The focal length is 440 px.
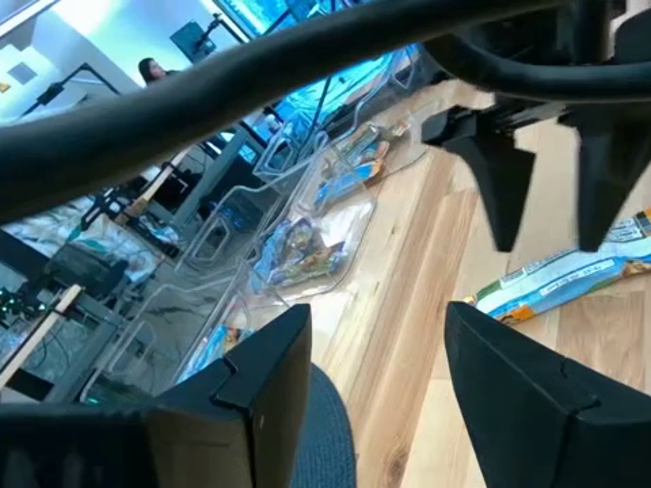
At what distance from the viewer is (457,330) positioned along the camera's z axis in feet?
0.307

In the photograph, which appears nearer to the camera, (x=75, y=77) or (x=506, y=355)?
(x=506, y=355)

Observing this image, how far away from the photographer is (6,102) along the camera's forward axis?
378.9 cm

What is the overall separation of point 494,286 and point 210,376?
0.272 m

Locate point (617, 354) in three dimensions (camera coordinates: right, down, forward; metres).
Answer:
(0.159, 0.060, 0.230)

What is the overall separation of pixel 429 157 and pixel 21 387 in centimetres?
317.9

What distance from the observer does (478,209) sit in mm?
399

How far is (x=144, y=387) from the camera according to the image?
3038 millimetres

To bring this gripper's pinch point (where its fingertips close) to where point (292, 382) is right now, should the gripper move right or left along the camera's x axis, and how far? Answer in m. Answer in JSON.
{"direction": "left", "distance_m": 0.020}

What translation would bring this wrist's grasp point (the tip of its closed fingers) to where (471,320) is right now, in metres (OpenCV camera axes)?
(0.017, -0.004, -0.018)

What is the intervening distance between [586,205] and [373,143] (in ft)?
1.429

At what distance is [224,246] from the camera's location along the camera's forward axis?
3.673 meters

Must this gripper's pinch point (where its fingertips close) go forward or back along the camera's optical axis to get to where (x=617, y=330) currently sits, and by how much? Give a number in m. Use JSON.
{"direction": "forward", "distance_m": 0.129}

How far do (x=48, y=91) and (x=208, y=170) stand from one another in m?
1.617

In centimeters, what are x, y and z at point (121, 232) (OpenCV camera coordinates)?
(-157.8, -8.9, 344.8)

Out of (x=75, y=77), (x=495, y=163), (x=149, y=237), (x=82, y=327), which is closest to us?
(x=495, y=163)

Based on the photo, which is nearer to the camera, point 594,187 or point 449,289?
point 594,187

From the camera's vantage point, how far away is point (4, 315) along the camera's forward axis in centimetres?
309.8

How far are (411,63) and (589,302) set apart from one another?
0.535 meters

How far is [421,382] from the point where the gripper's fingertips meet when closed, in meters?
0.229

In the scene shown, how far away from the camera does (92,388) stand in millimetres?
2676

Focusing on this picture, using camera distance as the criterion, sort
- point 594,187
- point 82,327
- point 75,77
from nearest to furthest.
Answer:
1. point 594,187
2. point 82,327
3. point 75,77

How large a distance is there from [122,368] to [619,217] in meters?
3.315

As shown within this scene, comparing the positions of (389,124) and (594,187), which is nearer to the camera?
(594,187)

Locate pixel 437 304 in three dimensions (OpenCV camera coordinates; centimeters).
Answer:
(9.2, 4.9, 35.6)

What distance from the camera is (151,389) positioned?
3046 mm

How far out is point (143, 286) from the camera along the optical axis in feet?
11.336
